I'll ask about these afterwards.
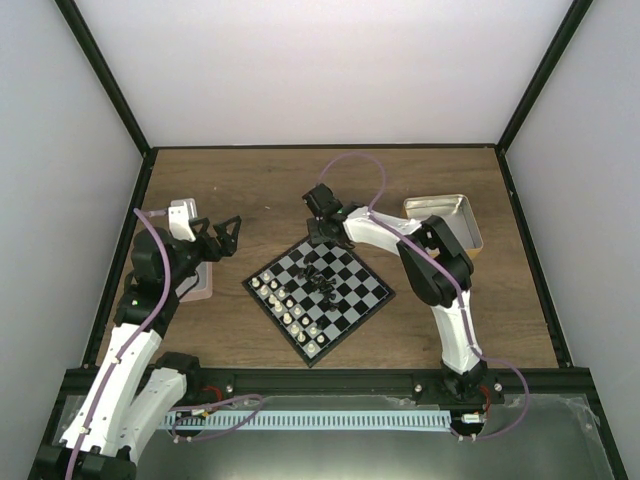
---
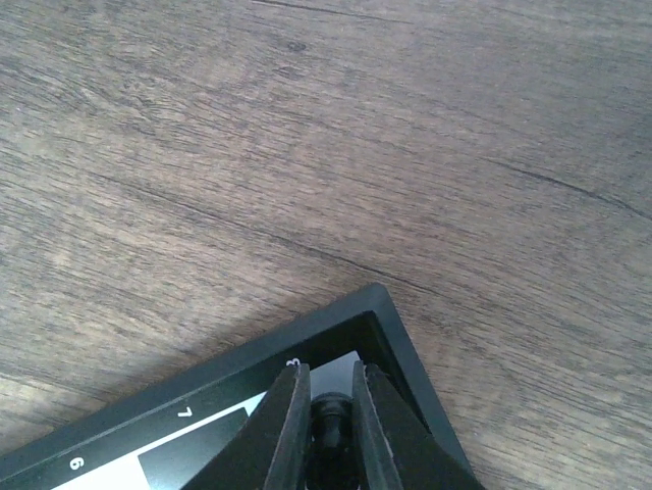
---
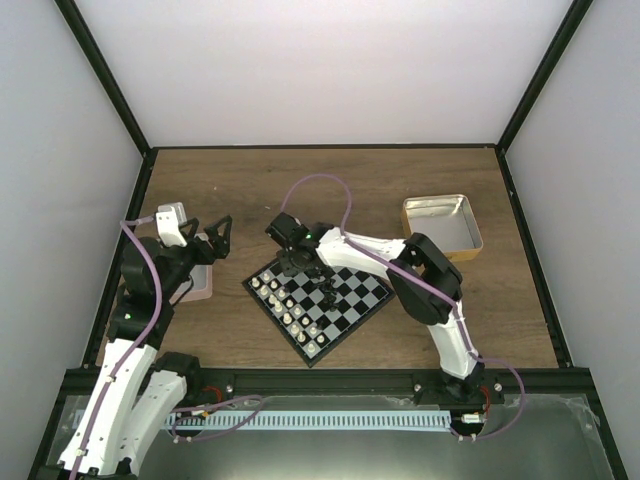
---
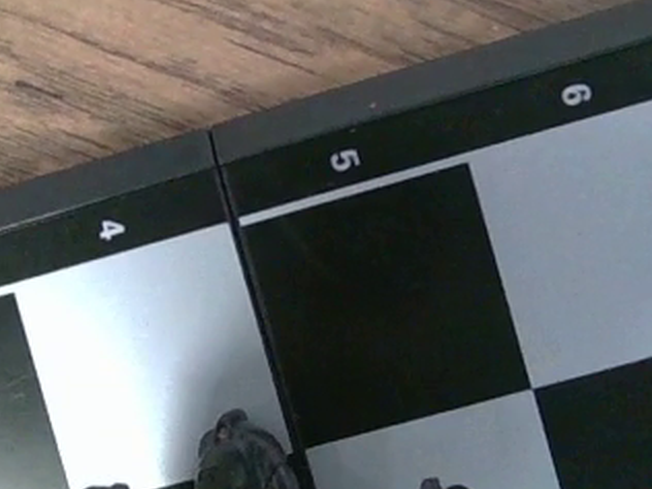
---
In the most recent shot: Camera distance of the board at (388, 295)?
11cm
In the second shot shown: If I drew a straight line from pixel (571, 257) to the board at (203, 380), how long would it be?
11cm
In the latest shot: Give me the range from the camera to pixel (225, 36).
12cm
